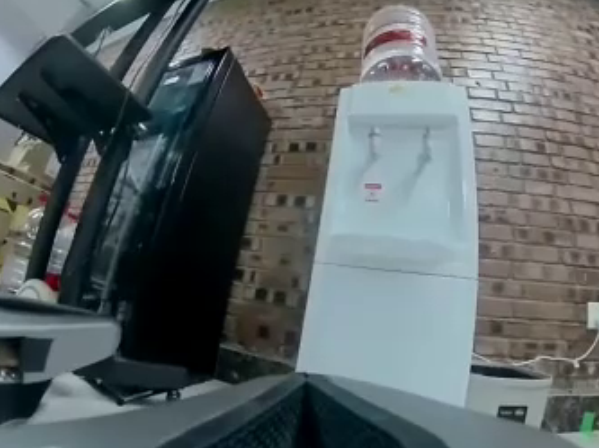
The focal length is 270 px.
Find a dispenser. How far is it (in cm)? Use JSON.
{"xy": [396, 241], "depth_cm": 44.3}
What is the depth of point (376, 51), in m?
0.665
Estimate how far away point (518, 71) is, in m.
0.870
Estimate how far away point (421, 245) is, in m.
0.431
